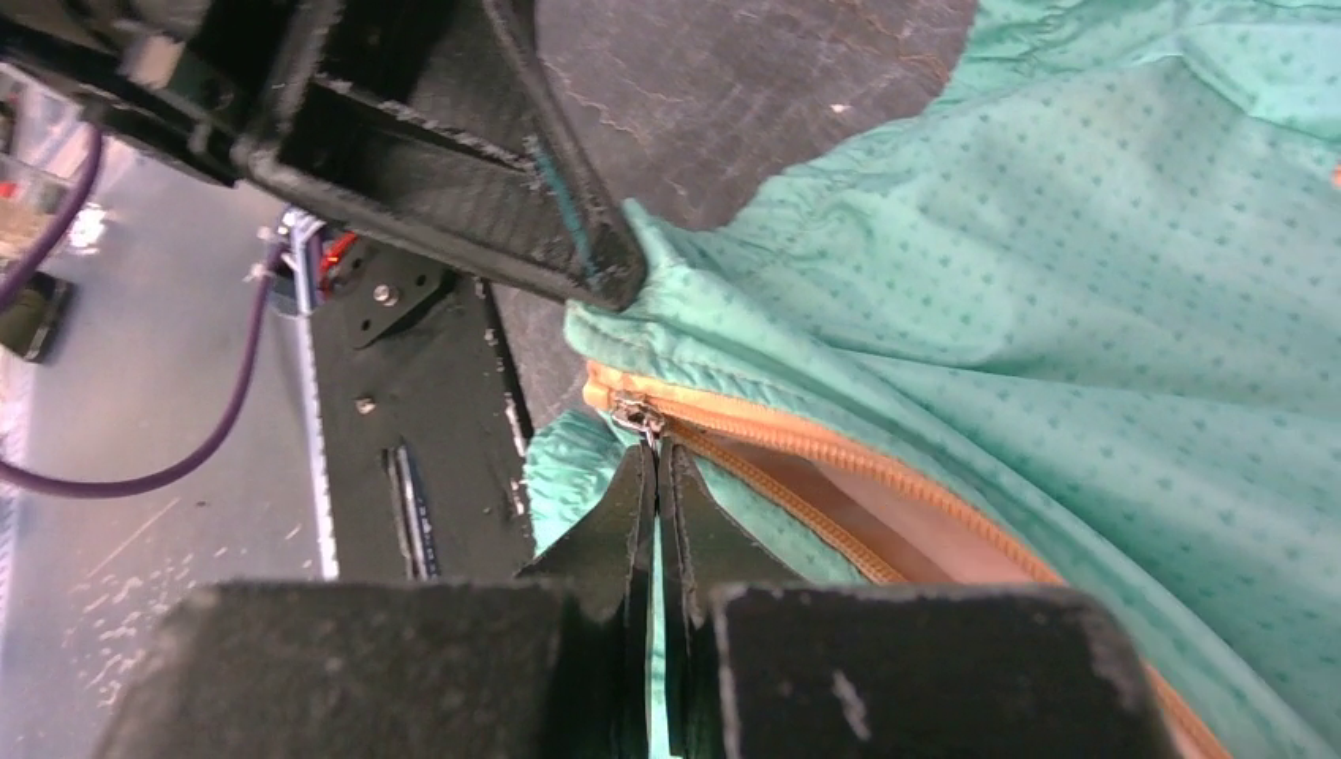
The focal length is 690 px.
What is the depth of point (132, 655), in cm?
37.9
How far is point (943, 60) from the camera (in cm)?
22.3
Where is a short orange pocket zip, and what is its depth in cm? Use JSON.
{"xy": [713, 422], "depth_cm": 13.9}
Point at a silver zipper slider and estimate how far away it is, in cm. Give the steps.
Pixel: (634, 418)
Edge pixels: (614, 402), (661, 433)
Apparent span = √((661 - 614)² + (433 - 402)²) = 56 px
Real span ≈ 1.2 cm
Depth = focal length · real span / apparent span = 690 · 1.2 / 56 = 14.8 cm
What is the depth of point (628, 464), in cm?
13.0
